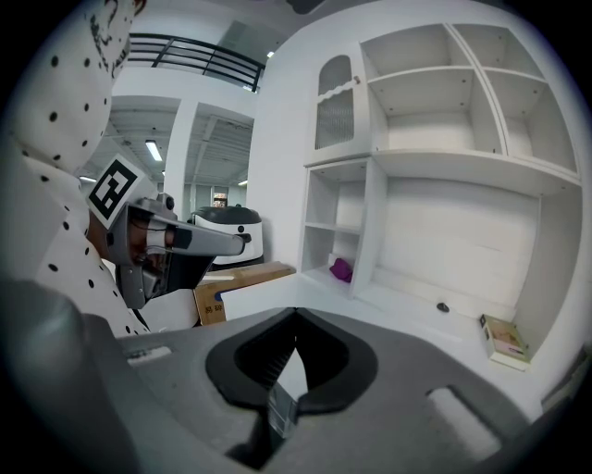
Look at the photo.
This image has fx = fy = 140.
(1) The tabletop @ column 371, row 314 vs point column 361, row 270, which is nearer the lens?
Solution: That's the tabletop @ column 371, row 314.
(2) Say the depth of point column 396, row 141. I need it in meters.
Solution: The depth is 0.477 meters.
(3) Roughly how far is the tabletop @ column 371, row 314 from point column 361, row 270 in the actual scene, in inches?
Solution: They're about 5.9 inches apart.
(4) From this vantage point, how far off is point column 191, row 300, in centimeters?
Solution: Point column 191, row 300 sits about 76.7 centimeters away.
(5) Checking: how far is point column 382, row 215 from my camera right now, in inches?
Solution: Its depth is about 20.6 inches.
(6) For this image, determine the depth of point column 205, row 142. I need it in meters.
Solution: It's roughly 2.171 meters from the lens.
